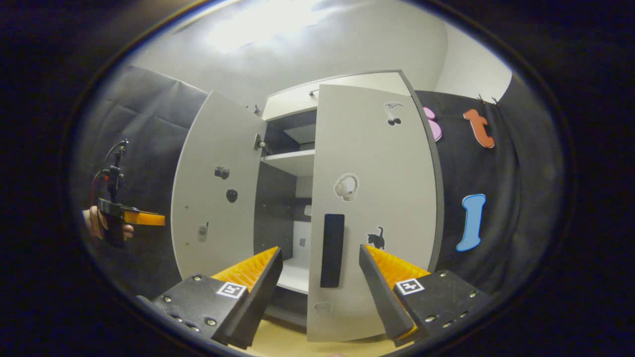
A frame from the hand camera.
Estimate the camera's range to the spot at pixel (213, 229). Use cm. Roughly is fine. Somewhere near 30 cm.
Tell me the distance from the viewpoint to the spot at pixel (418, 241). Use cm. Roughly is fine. 26 cm from the camera.
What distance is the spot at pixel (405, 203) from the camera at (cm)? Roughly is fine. Around 28 cm.
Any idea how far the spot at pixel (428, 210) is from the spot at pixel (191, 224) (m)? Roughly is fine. 0.51 m or so.
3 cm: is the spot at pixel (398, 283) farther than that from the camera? yes
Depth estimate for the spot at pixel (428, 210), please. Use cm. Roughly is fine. Somewhere near 27 cm.
